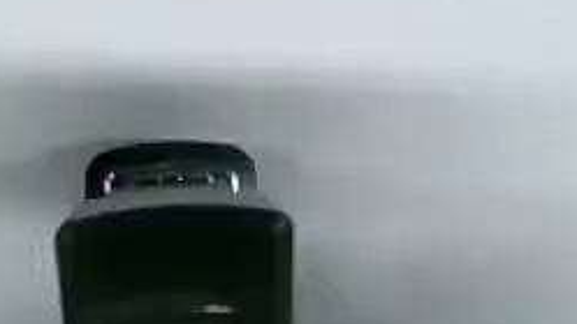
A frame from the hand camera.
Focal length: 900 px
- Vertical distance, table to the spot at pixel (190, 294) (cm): 9
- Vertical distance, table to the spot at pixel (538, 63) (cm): 0
